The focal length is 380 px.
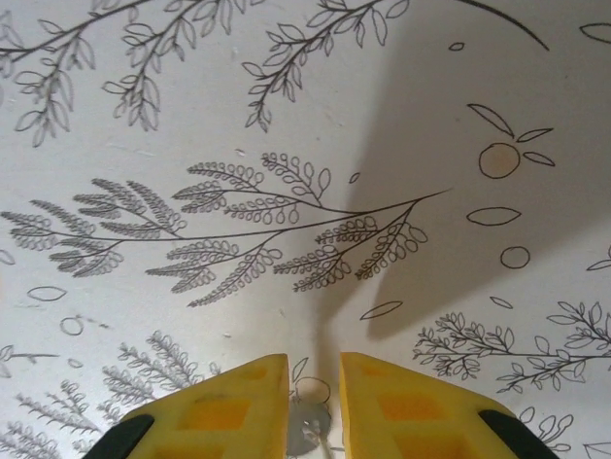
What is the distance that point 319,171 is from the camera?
8.7 cm

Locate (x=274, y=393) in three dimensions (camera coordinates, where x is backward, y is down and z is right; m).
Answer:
(-0.071, 0.031, -0.006)

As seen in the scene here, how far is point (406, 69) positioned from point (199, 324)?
80 mm

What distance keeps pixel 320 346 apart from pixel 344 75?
6.6 centimetres

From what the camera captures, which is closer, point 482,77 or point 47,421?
point 482,77

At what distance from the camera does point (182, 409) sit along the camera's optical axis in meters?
0.067

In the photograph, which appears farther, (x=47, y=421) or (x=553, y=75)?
(x=47, y=421)

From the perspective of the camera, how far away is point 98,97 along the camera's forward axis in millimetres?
90

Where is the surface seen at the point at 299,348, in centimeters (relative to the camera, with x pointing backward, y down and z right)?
(-9.9, 3.1, -0.1)

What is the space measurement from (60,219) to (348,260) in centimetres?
7.5

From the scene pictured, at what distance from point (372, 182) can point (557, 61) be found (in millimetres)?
44

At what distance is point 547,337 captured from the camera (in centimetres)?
9.0

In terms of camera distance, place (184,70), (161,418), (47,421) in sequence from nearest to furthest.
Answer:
(161,418)
(184,70)
(47,421)

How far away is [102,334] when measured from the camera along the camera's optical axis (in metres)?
0.105

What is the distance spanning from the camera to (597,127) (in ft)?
0.256

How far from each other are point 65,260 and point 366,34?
0.309ft

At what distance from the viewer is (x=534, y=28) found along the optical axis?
0.075 metres

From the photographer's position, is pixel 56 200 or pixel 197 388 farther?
pixel 56 200

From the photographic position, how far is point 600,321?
0.087 m

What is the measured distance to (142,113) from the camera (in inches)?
3.52

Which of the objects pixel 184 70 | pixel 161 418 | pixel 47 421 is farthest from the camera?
pixel 47 421

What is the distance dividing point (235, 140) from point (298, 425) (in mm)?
77

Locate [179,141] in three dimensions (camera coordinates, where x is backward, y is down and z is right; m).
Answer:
(-0.090, -0.021, -0.030)
